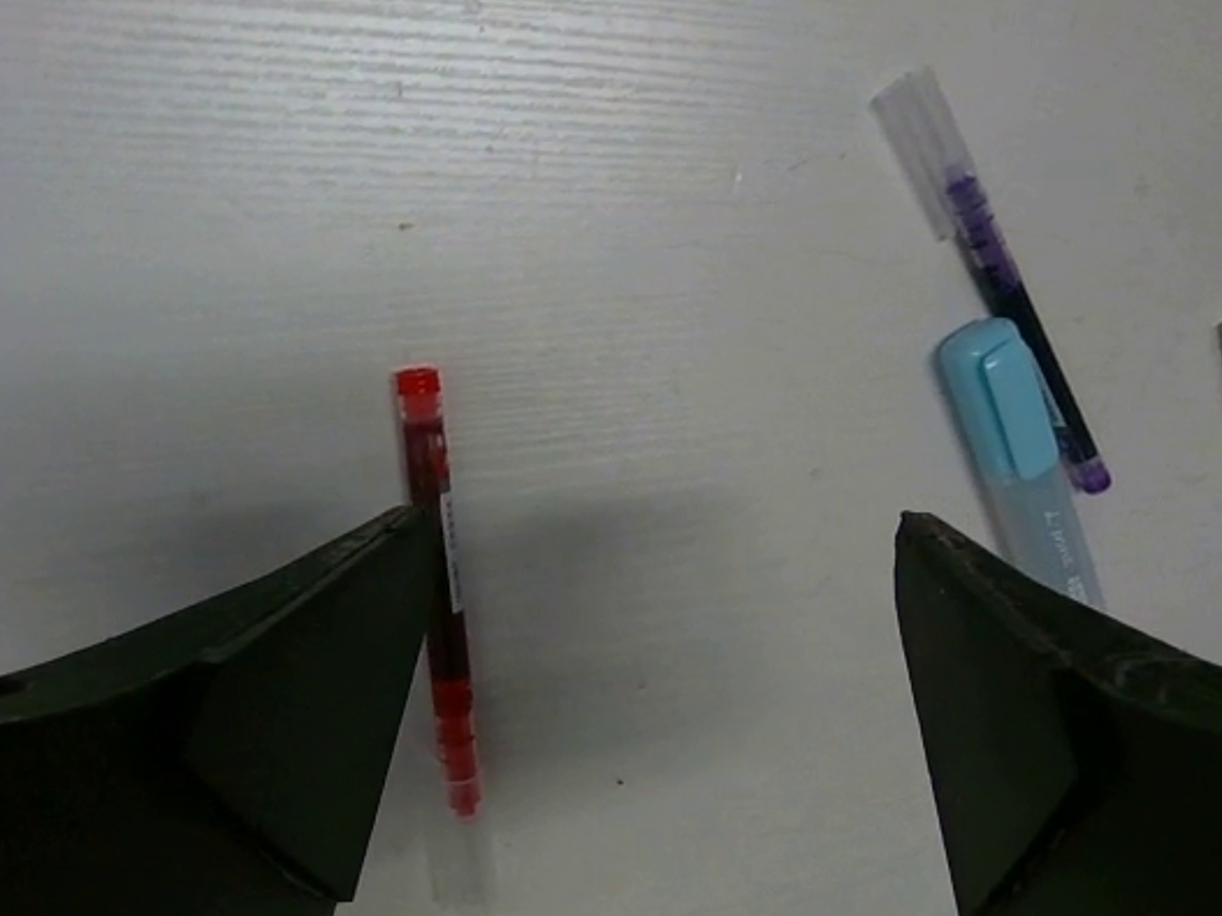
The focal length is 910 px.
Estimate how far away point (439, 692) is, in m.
0.22
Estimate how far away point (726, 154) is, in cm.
22.6
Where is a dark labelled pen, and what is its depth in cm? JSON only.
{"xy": [912, 107], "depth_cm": 24.1}
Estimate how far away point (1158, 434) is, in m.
0.30
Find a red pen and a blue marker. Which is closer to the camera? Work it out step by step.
Red pen: pixel (418, 383), depth ≈ 20.7 cm
Blue marker: pixel (984, 362), depth ≈ 24.9 cm
Comparison: 20.7 < 24.9
Answer: red pen
